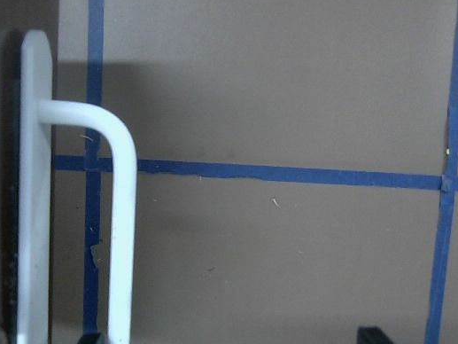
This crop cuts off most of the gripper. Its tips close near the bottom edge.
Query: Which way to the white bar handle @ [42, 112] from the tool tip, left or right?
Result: left
